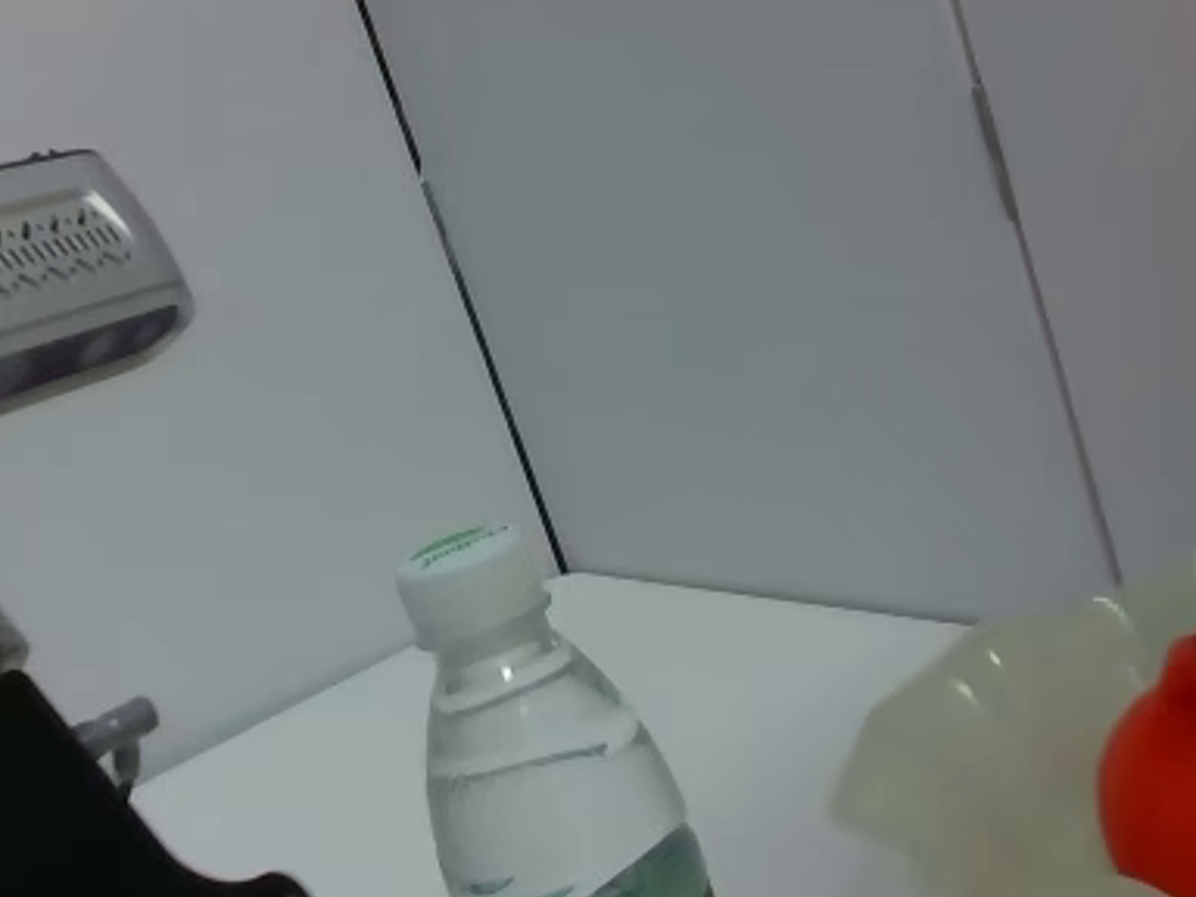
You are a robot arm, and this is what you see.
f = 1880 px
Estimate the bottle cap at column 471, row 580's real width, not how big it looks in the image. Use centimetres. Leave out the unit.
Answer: 3.2
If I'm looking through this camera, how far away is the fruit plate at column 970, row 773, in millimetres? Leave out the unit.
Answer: 560
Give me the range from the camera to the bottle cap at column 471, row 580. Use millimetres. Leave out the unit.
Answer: 421
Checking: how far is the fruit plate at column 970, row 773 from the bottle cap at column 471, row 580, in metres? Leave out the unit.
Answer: 0.214
